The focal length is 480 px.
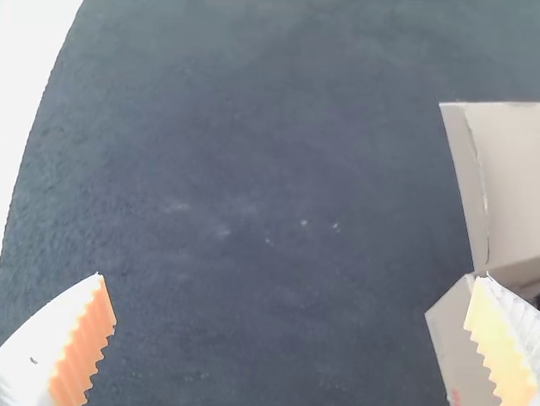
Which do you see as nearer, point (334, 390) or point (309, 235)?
point (334, 390)

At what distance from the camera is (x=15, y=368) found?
86mm

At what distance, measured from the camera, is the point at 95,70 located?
510 mm

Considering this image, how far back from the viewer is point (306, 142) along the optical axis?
465 mm

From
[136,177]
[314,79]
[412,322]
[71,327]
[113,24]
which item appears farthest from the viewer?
[113,24]

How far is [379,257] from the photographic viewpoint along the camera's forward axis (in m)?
0.400

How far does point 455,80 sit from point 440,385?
14.98 inches

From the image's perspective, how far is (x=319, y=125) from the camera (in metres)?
0.480

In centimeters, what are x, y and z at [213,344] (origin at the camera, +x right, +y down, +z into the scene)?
(-4.4, 10.8, 34.9)

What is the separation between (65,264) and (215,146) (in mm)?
185

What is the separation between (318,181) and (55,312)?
0.351 metres

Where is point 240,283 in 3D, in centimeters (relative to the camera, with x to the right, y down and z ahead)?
(-2.4, 6.5, 37.9)

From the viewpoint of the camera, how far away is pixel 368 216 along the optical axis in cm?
42.3

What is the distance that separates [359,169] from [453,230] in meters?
0.109

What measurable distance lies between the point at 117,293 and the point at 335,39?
15.85 inches

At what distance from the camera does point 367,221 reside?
16.51 inches

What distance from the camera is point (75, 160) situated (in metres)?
0.436

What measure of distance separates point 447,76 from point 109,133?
41.0 cm

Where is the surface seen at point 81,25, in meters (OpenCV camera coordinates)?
(-0.267, -0.248, 0.565)

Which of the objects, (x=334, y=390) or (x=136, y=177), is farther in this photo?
(x=136, y=177)

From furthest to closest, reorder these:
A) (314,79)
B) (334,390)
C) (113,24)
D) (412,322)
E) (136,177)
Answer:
(113,24), (314,79), (136,177), (412,322), (334,390)

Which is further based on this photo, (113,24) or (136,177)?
(113,24)

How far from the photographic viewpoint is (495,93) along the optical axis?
21.30 inches
